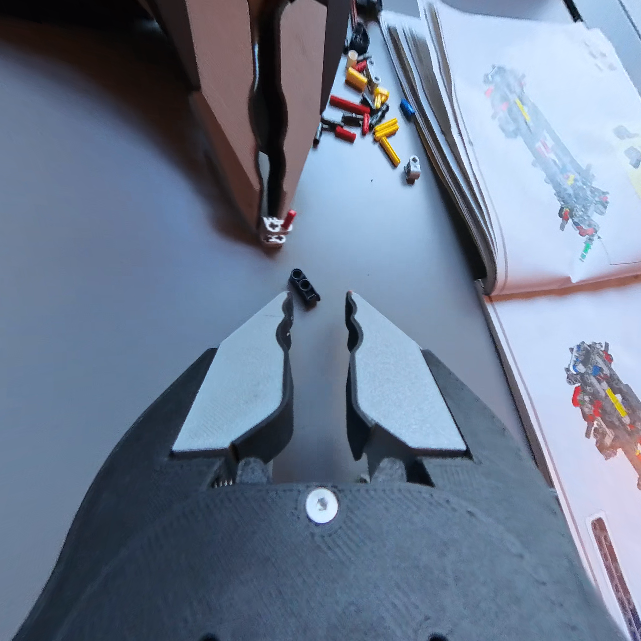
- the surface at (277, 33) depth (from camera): 0.116 metres
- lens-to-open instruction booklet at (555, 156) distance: 0.212 metres
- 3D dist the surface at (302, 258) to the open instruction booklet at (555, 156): 0.221 metres
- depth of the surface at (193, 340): 0.142 metres
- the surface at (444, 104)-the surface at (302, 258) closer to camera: the surface at (302, 258)
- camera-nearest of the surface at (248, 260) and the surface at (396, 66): the surface at (248, 260)
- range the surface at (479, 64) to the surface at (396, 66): 0.066 metres
